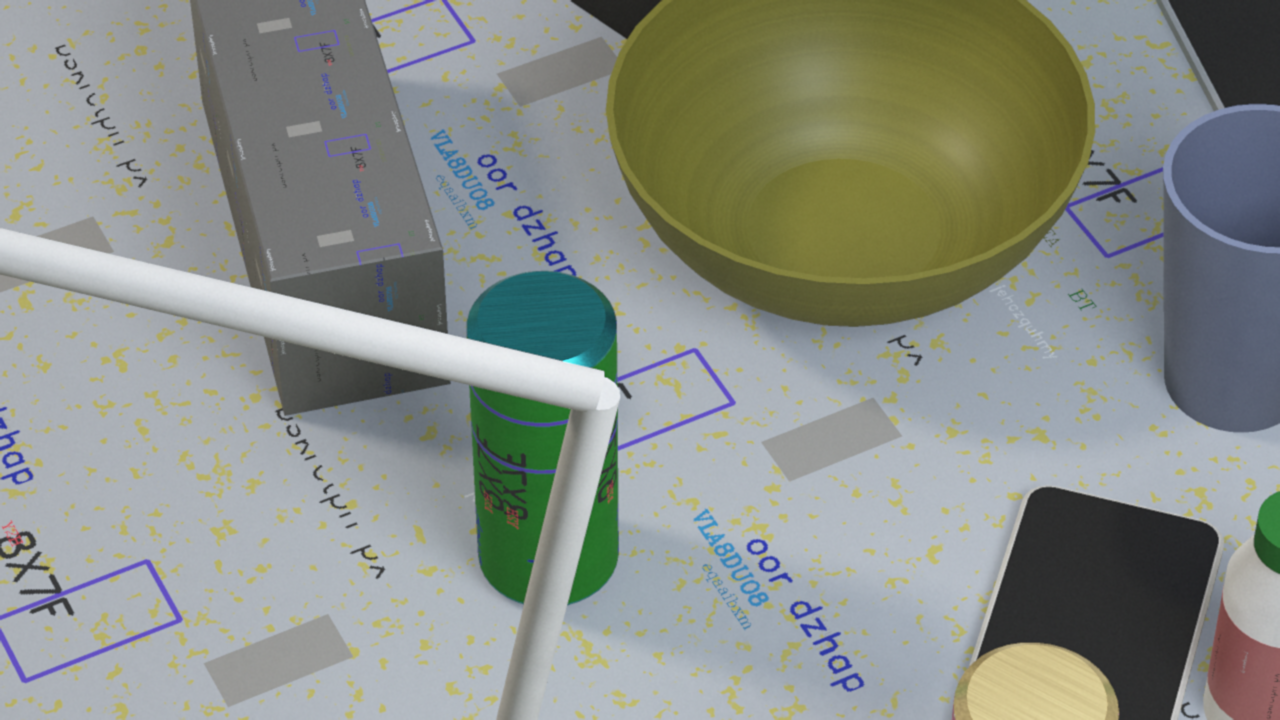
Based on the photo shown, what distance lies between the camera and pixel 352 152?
1454 mm

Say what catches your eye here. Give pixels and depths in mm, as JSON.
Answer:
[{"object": "bowl", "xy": [850, 147], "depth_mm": 1558}]

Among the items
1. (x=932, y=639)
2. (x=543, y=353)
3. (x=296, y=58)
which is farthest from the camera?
(x=296, y=58)

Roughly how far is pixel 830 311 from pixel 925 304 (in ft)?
0.120

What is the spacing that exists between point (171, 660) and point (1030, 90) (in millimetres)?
422

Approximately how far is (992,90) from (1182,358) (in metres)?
0.160

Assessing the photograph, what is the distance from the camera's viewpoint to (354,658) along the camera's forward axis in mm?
1385

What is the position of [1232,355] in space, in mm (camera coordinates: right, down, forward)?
(224, -2, 1421)

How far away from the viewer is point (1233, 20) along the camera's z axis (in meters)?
1.606

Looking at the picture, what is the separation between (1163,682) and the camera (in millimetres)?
1367

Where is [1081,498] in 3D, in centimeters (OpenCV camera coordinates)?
(16.8, 5.3, 142.6)

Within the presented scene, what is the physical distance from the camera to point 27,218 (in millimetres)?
1539

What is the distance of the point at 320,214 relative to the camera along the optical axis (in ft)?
4.695

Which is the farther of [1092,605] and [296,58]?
[296,58]

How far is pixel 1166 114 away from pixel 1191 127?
0.168 meters

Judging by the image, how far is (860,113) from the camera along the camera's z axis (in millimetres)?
1562

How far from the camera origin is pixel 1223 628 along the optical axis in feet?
4.352

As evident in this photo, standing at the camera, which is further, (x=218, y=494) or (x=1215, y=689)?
(x=218, y=494)
